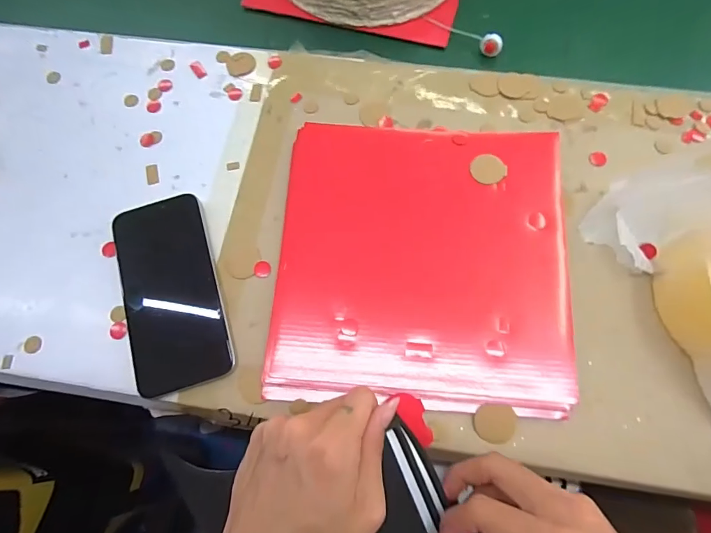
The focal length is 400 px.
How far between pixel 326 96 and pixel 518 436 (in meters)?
0.33

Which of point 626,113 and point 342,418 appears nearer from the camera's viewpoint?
point 342,418

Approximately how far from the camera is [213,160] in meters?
0.37

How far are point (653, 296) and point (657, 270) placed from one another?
0.067 feet

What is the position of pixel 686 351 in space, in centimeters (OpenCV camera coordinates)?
(24.6, 6.3, 30.1)

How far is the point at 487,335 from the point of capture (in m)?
0.30

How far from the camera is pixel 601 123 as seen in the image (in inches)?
14.34

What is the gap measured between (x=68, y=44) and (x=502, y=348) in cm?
50.9

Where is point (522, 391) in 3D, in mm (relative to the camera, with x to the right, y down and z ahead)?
(120, 89, 290)

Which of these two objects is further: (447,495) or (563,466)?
(563,466)

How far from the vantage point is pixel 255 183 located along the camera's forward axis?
1.184ft

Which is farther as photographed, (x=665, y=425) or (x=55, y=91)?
(x=55, y=91)

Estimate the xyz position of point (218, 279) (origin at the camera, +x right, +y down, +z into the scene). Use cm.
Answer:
(-11.2, 1.1, 32.8)

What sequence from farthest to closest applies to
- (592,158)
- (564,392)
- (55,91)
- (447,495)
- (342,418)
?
1. (55,91)
2. (592,158)
3. (564,392)
4. (447,495)
5. (342,418)

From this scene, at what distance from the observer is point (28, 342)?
0.33 metres

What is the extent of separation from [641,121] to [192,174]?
16.10 inches

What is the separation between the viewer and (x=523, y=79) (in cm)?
38.6

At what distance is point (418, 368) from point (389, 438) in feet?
0.21

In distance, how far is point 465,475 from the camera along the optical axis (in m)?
0.25

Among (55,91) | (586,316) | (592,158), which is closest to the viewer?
(586,316)

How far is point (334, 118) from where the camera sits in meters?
0.38

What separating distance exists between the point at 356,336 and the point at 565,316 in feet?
0.52

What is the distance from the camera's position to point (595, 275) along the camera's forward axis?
325mm
